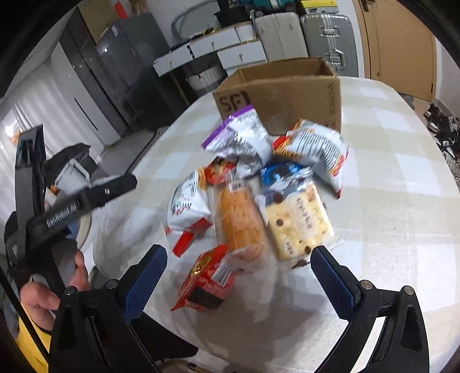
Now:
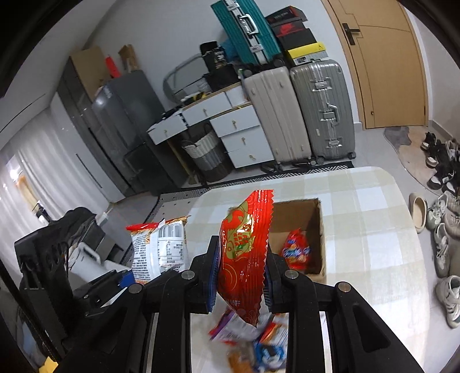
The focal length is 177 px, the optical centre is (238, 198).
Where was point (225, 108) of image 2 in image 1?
[233, 42]
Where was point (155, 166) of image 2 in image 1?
[155, 100]
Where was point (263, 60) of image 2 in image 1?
[276, 4]
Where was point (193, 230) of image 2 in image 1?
[193, 112]
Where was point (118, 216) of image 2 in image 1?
[112, 158]
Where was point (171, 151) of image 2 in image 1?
[174, 85]
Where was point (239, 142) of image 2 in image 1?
hidden
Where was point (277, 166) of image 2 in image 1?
hidden
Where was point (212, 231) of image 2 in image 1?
[213, 108]
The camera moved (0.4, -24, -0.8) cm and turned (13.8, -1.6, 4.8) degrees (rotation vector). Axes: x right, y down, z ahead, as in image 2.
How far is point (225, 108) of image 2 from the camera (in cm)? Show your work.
Same point in image 1: (233, 42)
Lens distortion: too large to triangulate
Depth by eye: about 122.2 cm
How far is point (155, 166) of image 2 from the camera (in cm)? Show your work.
Same point in image 1: (155, 100)
Lens distortion: too large to triangulate
Depth by eye: about 183.8 cm
